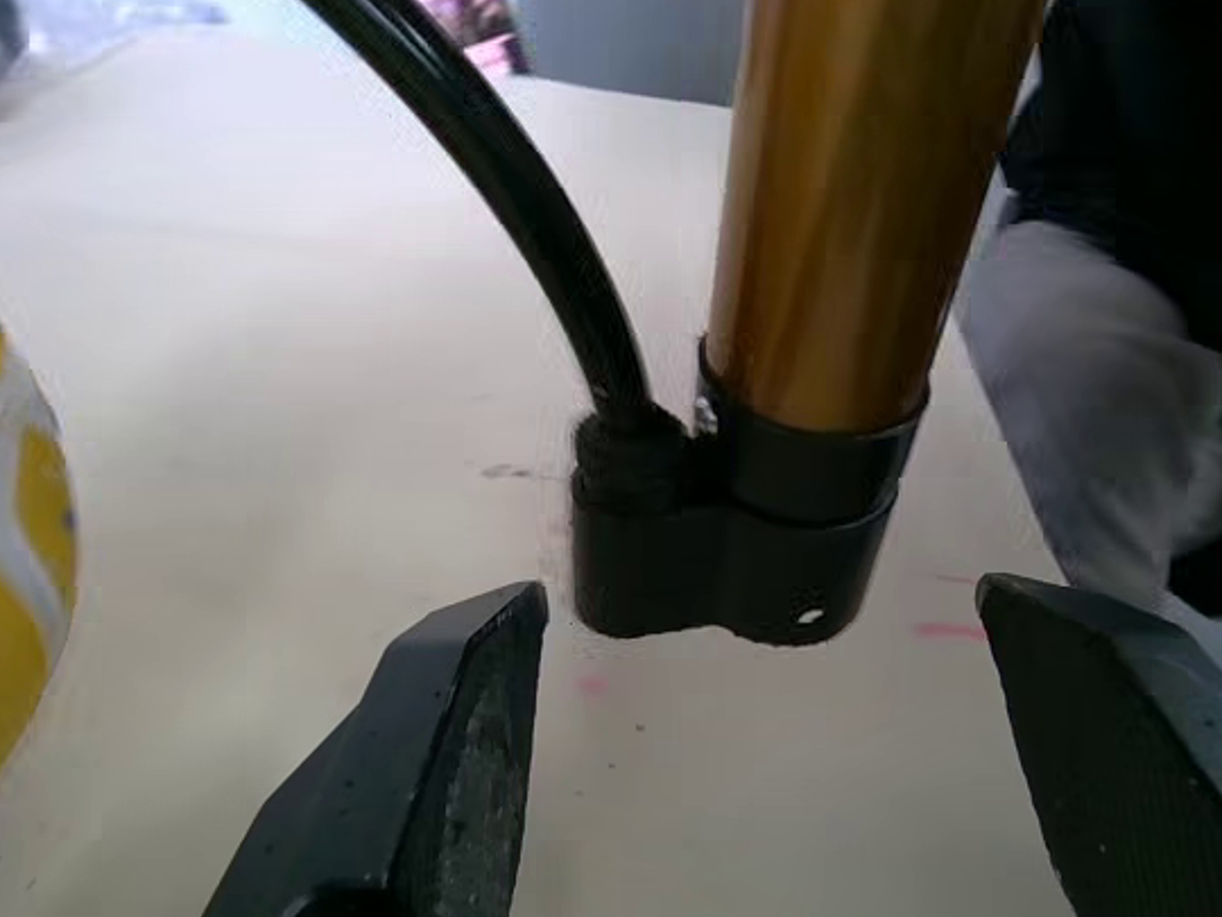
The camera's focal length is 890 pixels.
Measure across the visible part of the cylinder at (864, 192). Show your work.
Physical size ~ 2.3 cm
Edge pixels: (730, 172), (979, 209)
Size in pixels = sqrt((979 - 730)**2 + (209 - 172)**2) = 252 px
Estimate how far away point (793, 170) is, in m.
0.075
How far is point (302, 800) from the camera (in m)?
0.061
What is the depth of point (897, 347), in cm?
8.3
